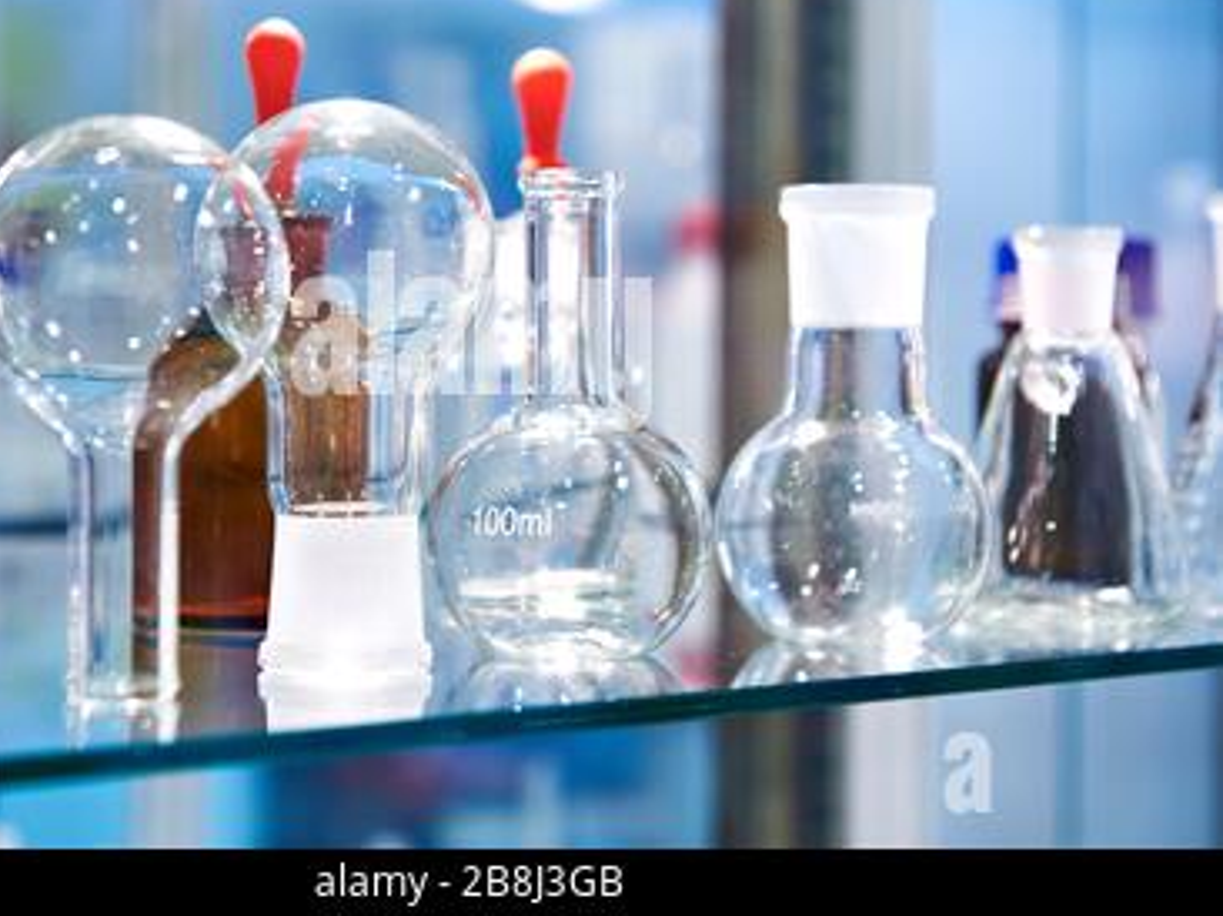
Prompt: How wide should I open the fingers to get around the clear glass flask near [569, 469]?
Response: 0.055 m.

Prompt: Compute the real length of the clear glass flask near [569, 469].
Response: 0.108 m.

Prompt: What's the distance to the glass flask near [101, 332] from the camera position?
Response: 0.680 m.

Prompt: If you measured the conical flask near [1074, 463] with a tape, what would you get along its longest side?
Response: 0.103 m.

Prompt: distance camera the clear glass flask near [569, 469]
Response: 0.759 m.

